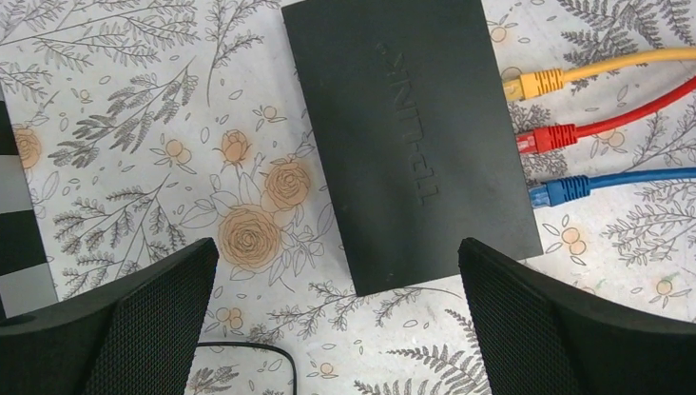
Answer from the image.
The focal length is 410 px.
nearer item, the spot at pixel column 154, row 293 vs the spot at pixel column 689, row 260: spot at pixel column 154, row 293
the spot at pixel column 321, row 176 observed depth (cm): 24.2
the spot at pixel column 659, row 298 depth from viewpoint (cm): 23.0
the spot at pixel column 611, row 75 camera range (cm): 22.2
